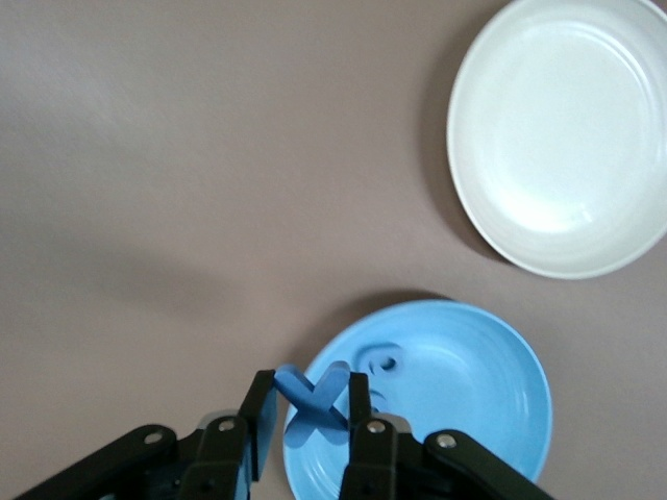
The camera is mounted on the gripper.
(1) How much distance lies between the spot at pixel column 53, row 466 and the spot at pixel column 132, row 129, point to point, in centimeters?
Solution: 23.3 centimeters
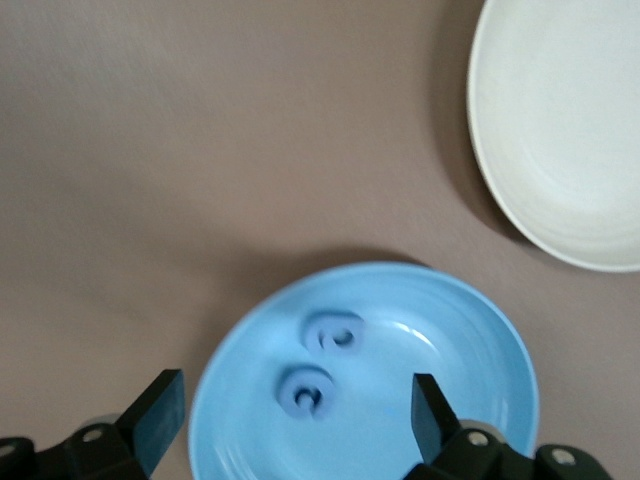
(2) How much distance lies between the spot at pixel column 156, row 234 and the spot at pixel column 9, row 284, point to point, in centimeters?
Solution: 8.0 centimeters
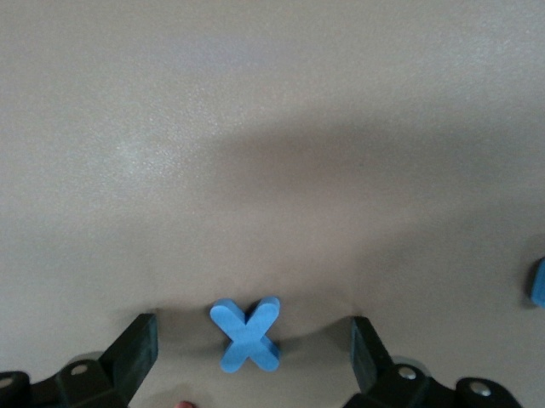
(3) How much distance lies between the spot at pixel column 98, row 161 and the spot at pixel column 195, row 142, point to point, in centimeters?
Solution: 4.2 centimeters
